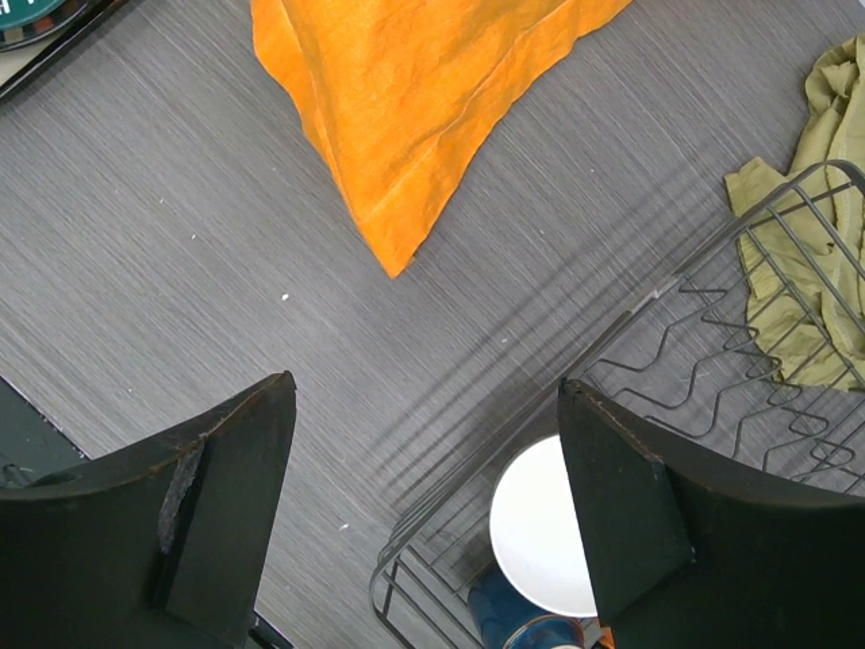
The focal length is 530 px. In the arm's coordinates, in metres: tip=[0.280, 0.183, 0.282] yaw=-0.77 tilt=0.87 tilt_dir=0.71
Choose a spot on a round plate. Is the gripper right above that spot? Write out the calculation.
Round plate: at (535, 537)
Going straight down, the gripper lands at: (395, 343)
Offset right in the picture ≈ 0.090 m
Offset up in the picture ≈ -0.122 m
Picture right, in the arm's axes = (cos(yaw), sin(yaw)) = (cos(-0.77), sin(-0.77)) = (0.718, -0.696)
Picture up, in the arm's axes = (-sin(yaw), cos(yaw)) = (0.696, 0.718)
Move = offset right * picture right + offset up * picture up = 0.090 * (0.718, -0.696) + (-0.122) * (0.696, 0.718) = (-0.020, -0.150) m
Goal = tip + move = (0.280, 0.183) + (-0.020, -0.150) = (0.260, 0.033) m
Length of the move = sqrt((-0.020)^2 + (-0.150)^2) = 0.151 m
Lined up (within 0.02 m)? 0.151 >= 0.02, so no
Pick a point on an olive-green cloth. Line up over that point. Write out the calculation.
Olive-green cloth: at (833, 135)
Going straight down, the gripper lands at: (395, 343)
Offset right in the picture ≈ 0.340 m
Offset up in the picture ≈ 0.165 m
Picture right, in the arm's axes = (cos(yaw), sin(yaw)) = (cos(-0.77), sin(-0.77)) = (0.718, -0.696)
Picture up, in the arm's axes = (-sin(yaw), cos(yaw)) = (0.696, 0.718)
Move = offset right * picture right + offset up * picture up = 0.340 * (0.718, -0.696) + 0.165 * (0.696, 0.718) = (0.359, -0.118) m
Goal = tip + move = (0.280, 0.183) + (0.359, -0.118) = (0.639, 0.065) m
Length of the move = sqrt(0.359^2 + (-0.118)^2) = 0.378 m
Lined up before moving (within 0.02 m)? 0.378 >= 0.02, so no
